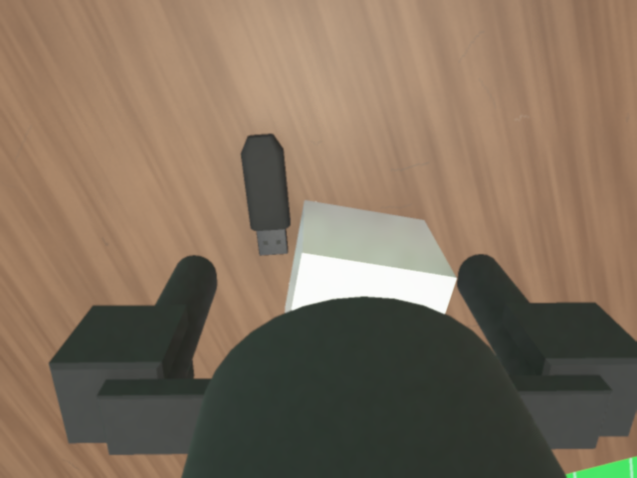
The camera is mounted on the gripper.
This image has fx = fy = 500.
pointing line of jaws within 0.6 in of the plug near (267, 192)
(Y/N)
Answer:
N
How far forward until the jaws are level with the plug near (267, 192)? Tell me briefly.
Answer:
Something like 1.5 in.
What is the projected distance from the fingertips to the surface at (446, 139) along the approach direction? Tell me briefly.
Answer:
Still 1.9 in.
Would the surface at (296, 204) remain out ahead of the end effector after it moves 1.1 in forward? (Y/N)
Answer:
Y
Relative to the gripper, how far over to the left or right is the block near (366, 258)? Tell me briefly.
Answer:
0.4 in right, more or less.
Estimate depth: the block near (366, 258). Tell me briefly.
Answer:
Close to 6.4 in.
